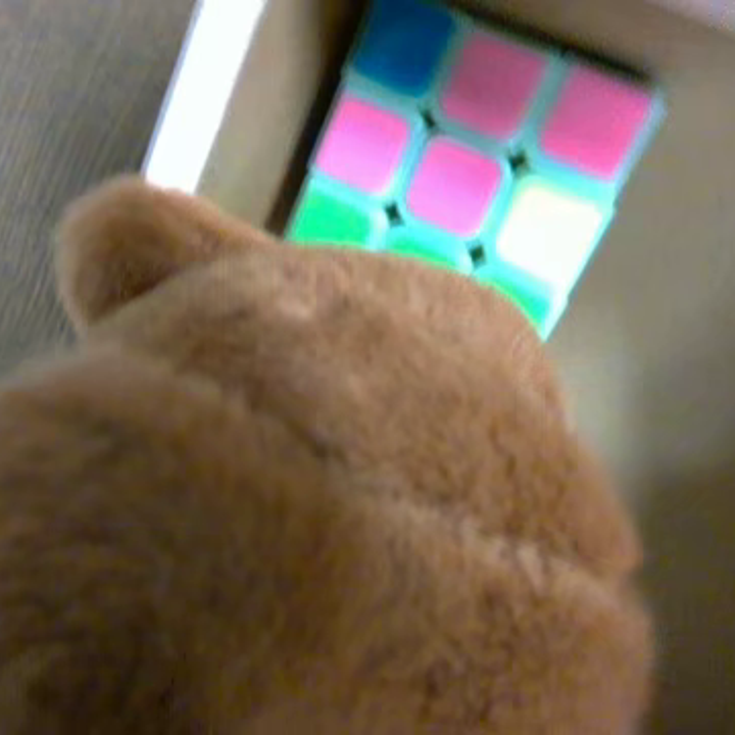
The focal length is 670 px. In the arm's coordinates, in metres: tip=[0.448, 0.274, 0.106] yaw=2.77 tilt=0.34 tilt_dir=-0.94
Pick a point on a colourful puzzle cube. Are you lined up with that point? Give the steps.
Colourful puzzle cube: pixel (486, 133)
Where the gripper would land: (419, 392)
Error right in the picture ~ 0.018 m
Error up in the picture ~ 0.069 m
Picture right, in the arm's axes = (cos(yaw), sin(yaw)) = (cos(2.77), sin(2.77)) = (-0.932, 0.363)
Picture up, in the arm's axes = (-sin(yaw), cos(yaw)) = (-0.363, -0.932)
Move = error right * picture right + error up * picture up = 0.018 * (-0.932, 0.363) + 0.069 * (-0.363, -0.932) = (-0.042, -0.058) m
Goal = tip + move = (0.448, 0.274) + (-0.042, -0.058) = (0.406, 0.216) m
Length of the move = sqrt((-0.042)**2 + (-0.058)**2) = 0.072 m
Lined up (within 0.02 m)? 0.072 >= 0.02, so no
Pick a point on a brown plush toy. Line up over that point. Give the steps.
Brown plush toy: pixel (272, 527)
Where the gripper would land: (419, 392)
Error right in the picture ~ 0.002 m
Error up in the picture ~ 0.024 m (measured in the arm's xy plane; from this camera angle, the point appears below the landing spot)
Picture right, in the arm's axes = (cos(yaw), sin(yaw)) = (cos(2.77), sin(2.77)) = (-0.932, 0.363)
Picture up, in the arm's axes = (-sin(yaw), cos(yaw)) = (-0.363, -0.932)
Move = error right * picture right + error up * picture up = 0.002 * (-0.932, 0.363) + 0.024 * (-0.363, -0.932) = (-0.011, -0.022) m
Goal = tip + move = (0.448, 0.274) + (-0.011, -0.022) = (0.437, 0.252) m
Length of the move = sqrt((-0.011)**2 + (-0.022)**2) = 0.025 m
Lined up before moving (within 0.02 m)? 0.025 >= 0.02, so no
